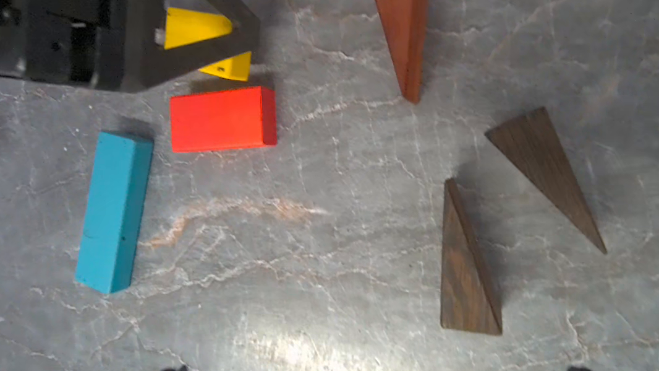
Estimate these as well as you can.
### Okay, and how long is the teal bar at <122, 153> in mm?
91 mm

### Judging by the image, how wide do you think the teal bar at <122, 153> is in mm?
33 mm

